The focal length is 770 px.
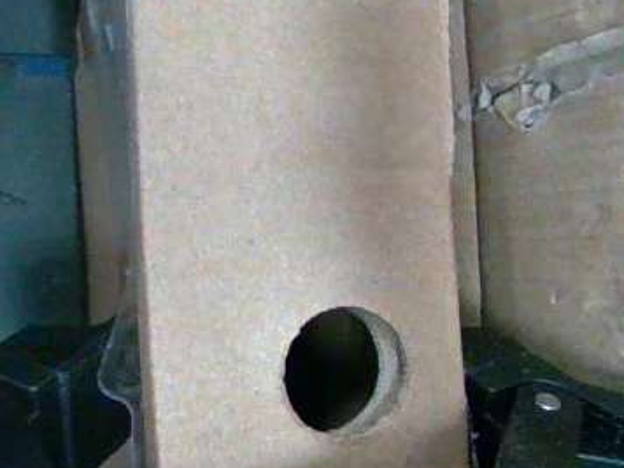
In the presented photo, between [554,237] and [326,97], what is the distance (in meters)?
0.050

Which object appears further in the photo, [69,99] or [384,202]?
[69,99]

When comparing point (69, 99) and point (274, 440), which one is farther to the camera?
point (69, 99)

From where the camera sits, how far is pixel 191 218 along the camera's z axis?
11.0 centimetres

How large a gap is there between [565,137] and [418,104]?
0.028 metres

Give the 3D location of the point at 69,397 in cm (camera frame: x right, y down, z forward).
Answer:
(-3.8, 2.5, 11.4)

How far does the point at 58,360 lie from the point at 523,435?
2.79 inches

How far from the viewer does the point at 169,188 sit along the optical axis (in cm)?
10.9

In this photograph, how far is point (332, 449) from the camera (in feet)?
0.372

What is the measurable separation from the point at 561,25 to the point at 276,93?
2.00 inches

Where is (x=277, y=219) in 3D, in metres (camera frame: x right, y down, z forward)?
(-0.005, -0.002, 0.114)

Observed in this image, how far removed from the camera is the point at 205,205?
11.0 cm

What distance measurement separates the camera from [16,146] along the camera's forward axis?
0.734 feet

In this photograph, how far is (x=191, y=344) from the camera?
0.353 feet

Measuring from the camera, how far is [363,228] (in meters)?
0.119

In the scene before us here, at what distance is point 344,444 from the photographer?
0.114 meters

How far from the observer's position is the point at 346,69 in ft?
0.394

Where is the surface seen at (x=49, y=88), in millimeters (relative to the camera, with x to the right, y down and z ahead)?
(-80, -44, 227)

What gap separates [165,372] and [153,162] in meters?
0.030

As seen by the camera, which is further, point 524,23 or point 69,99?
point 69,99
